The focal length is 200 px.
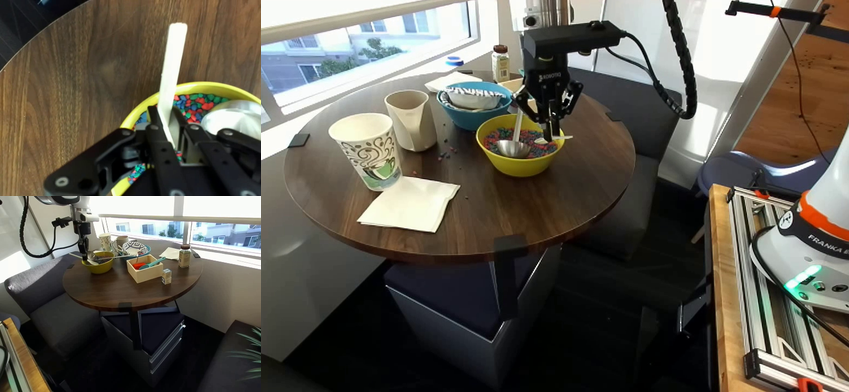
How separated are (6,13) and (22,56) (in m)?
1.11

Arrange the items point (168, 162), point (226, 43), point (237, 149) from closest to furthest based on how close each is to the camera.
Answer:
point (168, 162)
point (237, 149)
point (226, 43)

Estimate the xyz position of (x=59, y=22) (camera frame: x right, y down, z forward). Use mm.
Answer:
(-89, -95, 249)

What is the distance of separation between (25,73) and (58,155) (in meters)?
0.12

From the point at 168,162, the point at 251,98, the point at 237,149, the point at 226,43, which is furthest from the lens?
the point at 226,43

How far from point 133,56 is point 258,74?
0.15m

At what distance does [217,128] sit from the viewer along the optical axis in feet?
0.65

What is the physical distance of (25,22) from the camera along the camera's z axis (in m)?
1.12

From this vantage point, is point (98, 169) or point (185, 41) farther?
point (185, 41)

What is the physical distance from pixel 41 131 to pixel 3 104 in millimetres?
62

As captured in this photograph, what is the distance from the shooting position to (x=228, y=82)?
247mm

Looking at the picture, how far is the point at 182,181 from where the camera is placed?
0.246 feet

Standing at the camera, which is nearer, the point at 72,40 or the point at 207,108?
the point at 207,108

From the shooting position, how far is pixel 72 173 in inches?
3.44

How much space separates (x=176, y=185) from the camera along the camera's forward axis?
7.3 centimetres

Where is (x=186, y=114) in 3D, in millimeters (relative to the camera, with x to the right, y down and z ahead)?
(59, 17, 210)

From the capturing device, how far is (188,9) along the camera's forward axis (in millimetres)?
237

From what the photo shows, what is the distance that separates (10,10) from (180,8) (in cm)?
121.5

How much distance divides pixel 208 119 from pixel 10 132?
255mm

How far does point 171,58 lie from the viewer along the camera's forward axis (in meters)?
0.14

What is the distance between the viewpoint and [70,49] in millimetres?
252

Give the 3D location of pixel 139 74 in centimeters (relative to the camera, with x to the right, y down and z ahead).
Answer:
(1.1, -2.9, 25.2)

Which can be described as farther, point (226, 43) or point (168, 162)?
point (226, 43)
